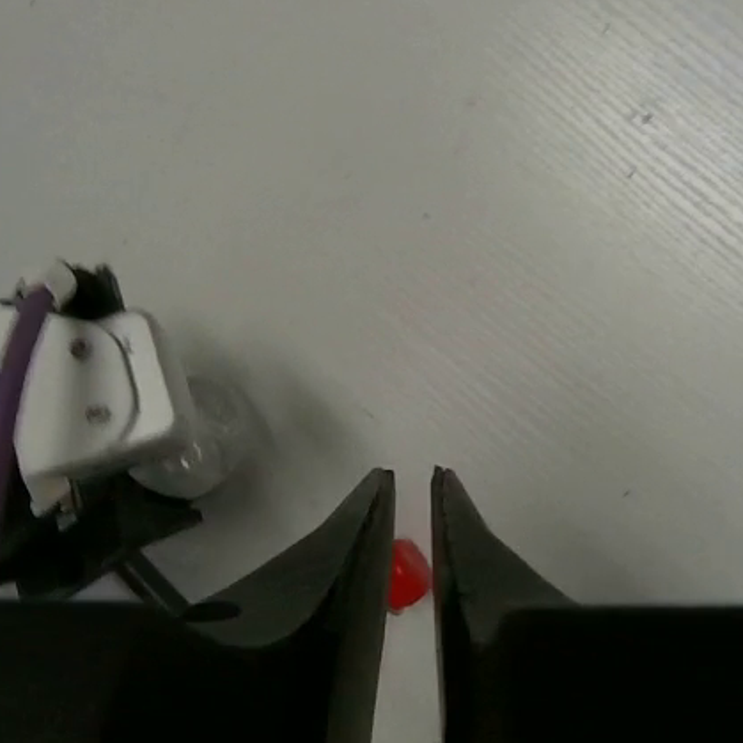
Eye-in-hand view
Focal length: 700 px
### Estimate how far from the lens the red cap at pixel column 406, row 575 is.
1: 31 cm
2: 51 cm
3: 19 cm
4: 84 cm
1

### Sideways move to line up with the red cap at pixel column 406, row 575, please. Round it.
left 1 cm

